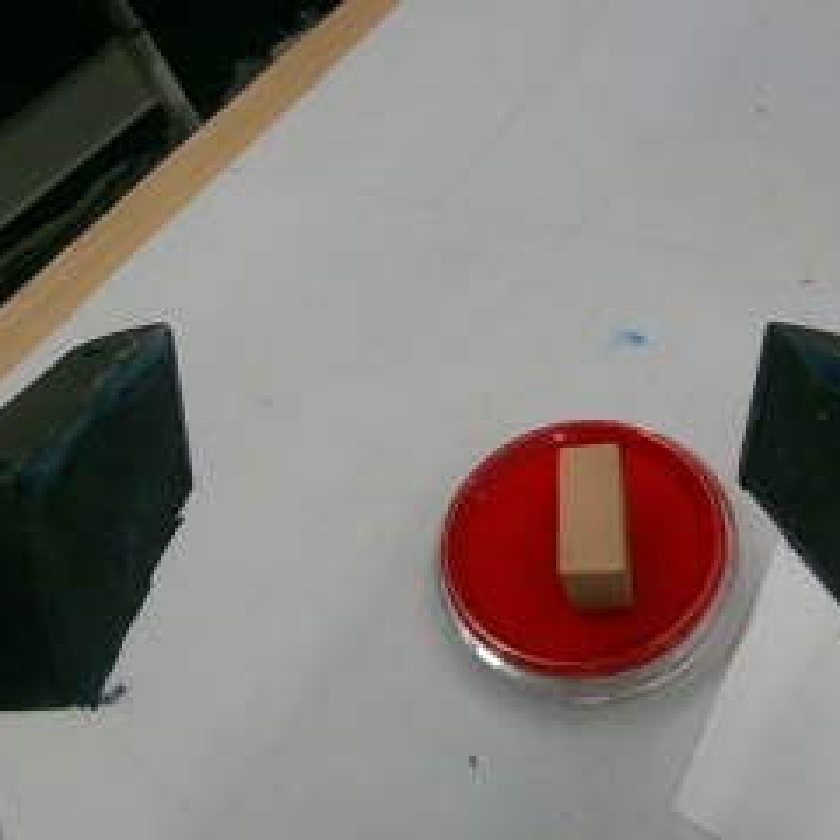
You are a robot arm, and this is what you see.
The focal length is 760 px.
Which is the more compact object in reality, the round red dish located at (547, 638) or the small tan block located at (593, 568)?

small tan block

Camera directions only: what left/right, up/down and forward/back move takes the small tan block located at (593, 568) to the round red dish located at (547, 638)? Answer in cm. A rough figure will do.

1 left; 2 down; 2 forward

